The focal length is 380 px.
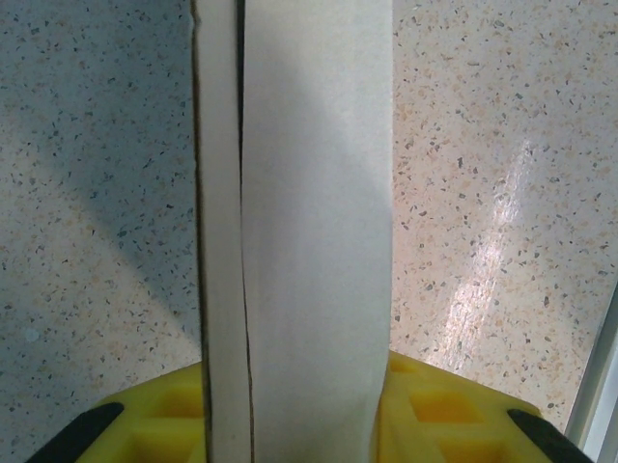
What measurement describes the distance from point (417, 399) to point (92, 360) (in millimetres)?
191

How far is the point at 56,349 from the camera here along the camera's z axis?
0.652 feet

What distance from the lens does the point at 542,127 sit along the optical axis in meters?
0.199

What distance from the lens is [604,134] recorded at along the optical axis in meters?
0.198

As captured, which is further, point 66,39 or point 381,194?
point 66,39

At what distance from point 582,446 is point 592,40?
0.214 meters

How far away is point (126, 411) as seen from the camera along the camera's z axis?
0.202ft

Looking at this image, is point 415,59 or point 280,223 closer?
point 280,223

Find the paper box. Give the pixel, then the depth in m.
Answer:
(309, 241), 0.066 m

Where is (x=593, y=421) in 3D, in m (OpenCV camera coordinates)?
(0.144, 0.096, 0.189)

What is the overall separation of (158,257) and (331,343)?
15.8cm

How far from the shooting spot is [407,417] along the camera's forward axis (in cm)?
6.1

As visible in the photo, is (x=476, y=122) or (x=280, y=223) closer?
(x=280, y=223)

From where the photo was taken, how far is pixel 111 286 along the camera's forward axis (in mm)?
200

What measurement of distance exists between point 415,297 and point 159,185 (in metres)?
0.149

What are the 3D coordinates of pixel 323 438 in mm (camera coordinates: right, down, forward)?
(3, 38, 68)

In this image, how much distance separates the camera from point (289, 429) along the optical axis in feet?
0.219

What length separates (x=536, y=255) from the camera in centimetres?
19.7
